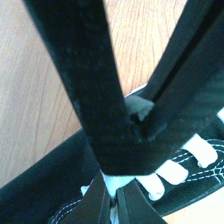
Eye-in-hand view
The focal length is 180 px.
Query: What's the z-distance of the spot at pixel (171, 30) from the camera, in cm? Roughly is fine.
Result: Looks like 19 cm.
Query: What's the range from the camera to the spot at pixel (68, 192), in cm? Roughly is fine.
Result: It's 12 cm away.
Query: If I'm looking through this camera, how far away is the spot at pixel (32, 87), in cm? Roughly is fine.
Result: Roughly 19 cm from the viewpoint.
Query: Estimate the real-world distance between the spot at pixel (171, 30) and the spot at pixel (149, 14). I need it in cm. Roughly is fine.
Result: I'd say 3 cm.
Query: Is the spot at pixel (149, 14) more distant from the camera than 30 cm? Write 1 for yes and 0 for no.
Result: 0
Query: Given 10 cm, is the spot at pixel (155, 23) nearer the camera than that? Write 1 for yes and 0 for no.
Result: 0
